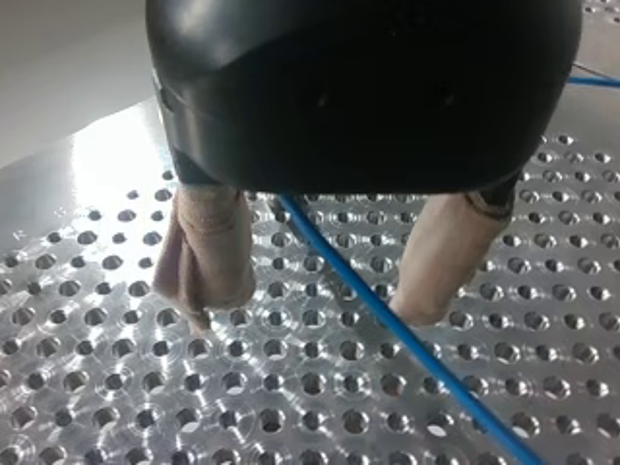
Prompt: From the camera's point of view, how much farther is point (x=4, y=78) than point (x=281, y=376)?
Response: 13.8 cm

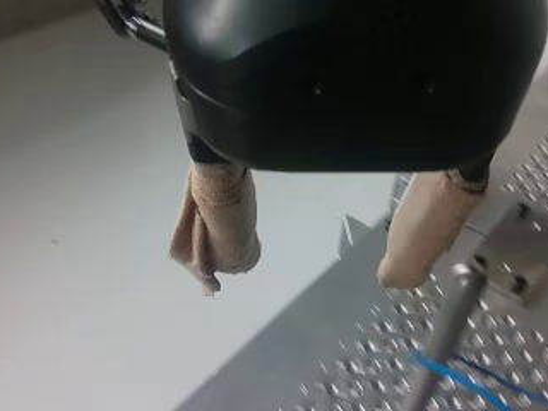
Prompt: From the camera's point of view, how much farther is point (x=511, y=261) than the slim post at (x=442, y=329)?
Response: 19.1 cm

